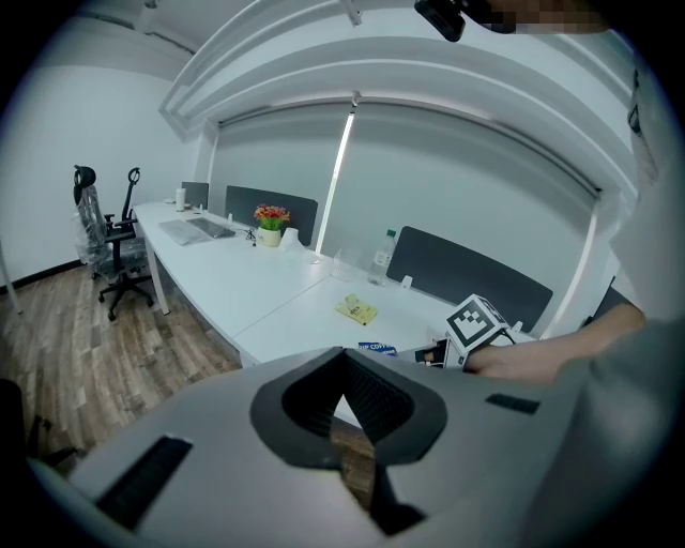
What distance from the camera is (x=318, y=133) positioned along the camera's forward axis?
0.929 m

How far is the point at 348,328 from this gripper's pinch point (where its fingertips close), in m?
0.271

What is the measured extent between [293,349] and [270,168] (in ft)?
4.661

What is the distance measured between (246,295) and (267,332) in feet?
0.441

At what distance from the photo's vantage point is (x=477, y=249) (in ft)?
2.450

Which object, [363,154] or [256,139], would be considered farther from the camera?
[256,139]

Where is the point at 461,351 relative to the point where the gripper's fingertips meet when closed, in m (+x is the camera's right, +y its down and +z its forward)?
(0.154, 0.055, 0.065)

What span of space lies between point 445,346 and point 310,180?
1.184 m

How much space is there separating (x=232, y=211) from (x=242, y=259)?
2.319 feet

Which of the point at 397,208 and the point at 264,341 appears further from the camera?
the point at 397,208

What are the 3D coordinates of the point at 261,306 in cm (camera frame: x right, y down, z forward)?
(-18.7, 8.4, 35.3)

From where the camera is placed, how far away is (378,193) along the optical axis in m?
0.898

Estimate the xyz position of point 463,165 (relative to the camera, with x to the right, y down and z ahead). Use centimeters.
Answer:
(67.0, -57.8, 66.4)

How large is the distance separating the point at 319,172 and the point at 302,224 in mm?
491

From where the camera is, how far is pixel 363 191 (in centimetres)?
92.8

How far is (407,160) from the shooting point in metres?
0.781

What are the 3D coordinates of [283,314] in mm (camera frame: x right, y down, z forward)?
(-133, 99, 352)

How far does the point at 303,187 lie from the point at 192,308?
1.374m

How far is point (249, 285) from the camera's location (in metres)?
0.415

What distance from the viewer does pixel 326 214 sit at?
1.061 meters

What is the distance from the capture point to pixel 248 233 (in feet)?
2.718

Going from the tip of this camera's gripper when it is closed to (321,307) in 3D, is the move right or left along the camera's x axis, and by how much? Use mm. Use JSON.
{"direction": "left", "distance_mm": 59}

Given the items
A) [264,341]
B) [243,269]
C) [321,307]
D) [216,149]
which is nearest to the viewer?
[264,341]

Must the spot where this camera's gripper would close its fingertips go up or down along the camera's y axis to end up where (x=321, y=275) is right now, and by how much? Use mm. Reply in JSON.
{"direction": "up", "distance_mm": 36}

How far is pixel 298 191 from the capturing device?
43.39 inches

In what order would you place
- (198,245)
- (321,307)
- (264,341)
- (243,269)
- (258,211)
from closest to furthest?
(264,341)
(321,307)
(243,269)
(198,245)
(258,211)

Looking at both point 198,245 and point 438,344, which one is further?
point 198,245
